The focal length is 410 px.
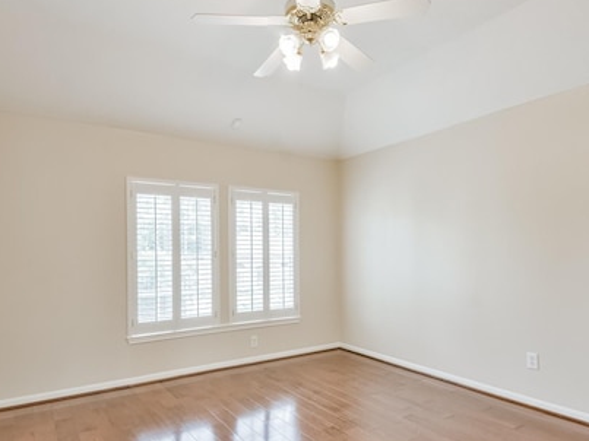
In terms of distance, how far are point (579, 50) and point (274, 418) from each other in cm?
348

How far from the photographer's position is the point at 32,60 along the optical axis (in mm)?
3200

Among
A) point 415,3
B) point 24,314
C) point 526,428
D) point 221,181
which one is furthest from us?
point 221,181

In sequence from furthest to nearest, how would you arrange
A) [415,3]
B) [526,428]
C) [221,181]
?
[221,181] > [526,428] > [415,3]

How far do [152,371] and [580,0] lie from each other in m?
4.51

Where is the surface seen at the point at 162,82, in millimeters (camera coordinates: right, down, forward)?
(-1158, -1193, 3692)

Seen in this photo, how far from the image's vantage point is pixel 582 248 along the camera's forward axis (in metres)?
3.10

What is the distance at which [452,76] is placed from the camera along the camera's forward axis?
366 centimetres

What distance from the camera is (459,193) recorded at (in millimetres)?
4028

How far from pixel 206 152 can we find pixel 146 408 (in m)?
2.62

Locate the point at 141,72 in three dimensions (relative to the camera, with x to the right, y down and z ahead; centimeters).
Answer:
(-129, -123, 354)

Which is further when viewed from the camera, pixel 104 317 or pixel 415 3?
pixel 104 317

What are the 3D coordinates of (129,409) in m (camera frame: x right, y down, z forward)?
(-1.39, 1.60, 3.29)

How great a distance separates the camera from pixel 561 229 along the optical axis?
127 inches

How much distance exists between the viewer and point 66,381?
11.7 ft

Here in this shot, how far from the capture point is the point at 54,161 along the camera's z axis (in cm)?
370

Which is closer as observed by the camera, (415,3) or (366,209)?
(415,3)

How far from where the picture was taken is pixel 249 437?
9.13 ft

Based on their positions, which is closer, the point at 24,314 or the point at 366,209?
the point at 24,314

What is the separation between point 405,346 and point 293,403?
5.32 ft

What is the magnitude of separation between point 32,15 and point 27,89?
738 millimetres

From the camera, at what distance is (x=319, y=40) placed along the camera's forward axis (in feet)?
8.04

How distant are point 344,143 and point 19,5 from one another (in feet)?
11.3
